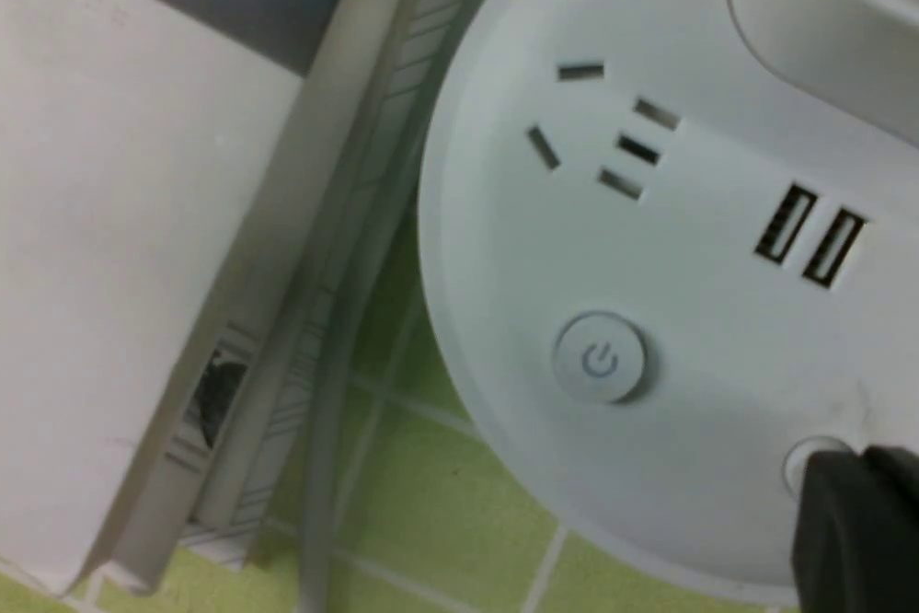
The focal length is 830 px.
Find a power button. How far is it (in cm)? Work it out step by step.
Location: (597, 349)
Endpoints: (554, 358), (644, 358)
Size in pixels = 644 - 554 = 90 px
Actual size: about 1.6 cm
Distance = focal length * actual size / size in pixels = 830 * 1.6 / 90 = 14.8 cm
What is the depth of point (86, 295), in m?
0.15
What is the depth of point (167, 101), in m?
0.14
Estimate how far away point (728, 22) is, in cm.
13.8
